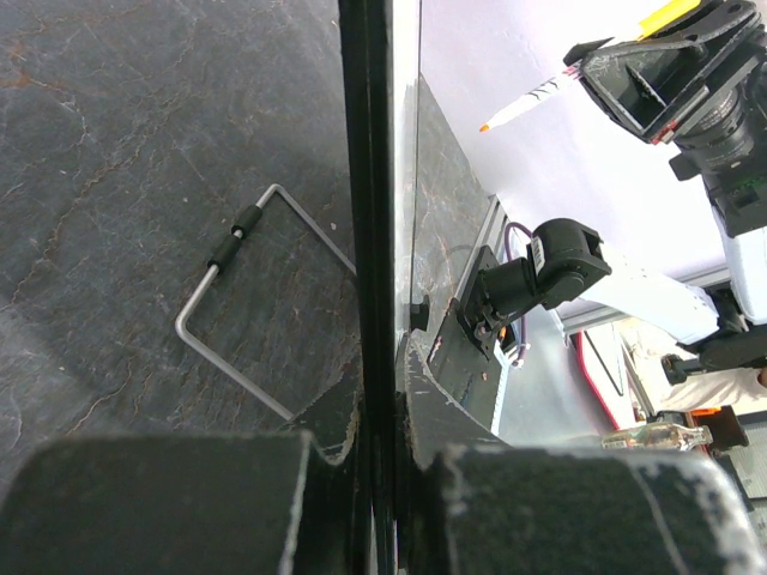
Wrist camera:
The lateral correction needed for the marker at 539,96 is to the right.
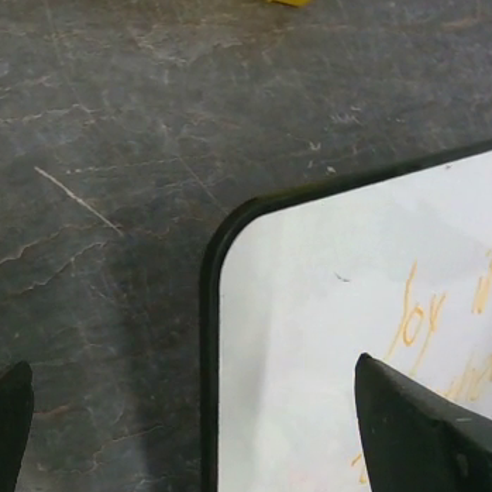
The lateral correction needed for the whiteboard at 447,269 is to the right.
